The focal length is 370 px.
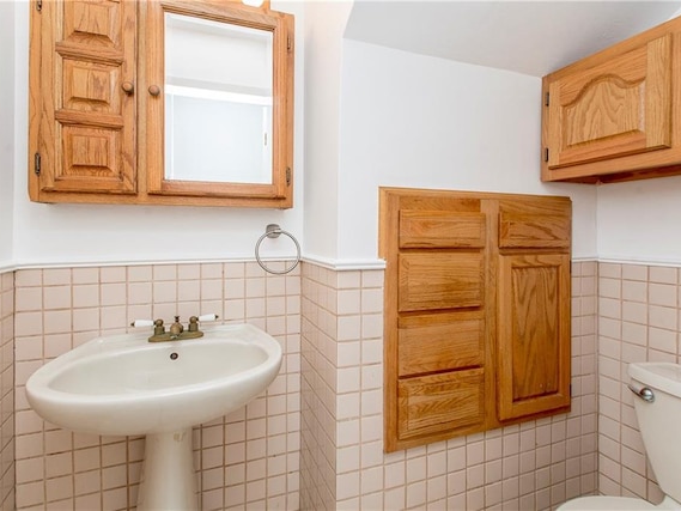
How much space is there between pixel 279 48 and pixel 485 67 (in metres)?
0.72

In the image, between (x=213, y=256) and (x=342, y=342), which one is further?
(x=213, y=256)

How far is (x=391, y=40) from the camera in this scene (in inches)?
45.5

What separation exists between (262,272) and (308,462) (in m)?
0.74

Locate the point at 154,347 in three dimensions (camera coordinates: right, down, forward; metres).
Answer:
(-0.61, 0.30, 1.20)

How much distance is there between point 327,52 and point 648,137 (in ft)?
3.24

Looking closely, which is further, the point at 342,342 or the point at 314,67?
the point at 314,67

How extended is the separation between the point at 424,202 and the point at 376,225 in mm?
182

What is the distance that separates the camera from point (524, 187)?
1.40 m

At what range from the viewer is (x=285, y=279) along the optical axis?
4.79ft

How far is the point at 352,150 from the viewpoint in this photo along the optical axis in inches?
44.8

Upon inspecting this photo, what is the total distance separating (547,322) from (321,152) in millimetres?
1042

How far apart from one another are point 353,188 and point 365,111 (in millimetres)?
239

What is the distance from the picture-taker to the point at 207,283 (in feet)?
4.43

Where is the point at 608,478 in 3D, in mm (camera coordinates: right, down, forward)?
(1056, 880, 1518)

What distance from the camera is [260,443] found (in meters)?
1.43

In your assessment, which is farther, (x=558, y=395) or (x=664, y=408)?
(x=558, y=395)

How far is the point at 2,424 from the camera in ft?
3.56

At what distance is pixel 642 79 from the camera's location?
3.66 ft

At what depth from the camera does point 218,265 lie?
53.7 inches

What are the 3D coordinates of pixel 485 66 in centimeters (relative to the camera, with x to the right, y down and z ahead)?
(50, -66, 132)
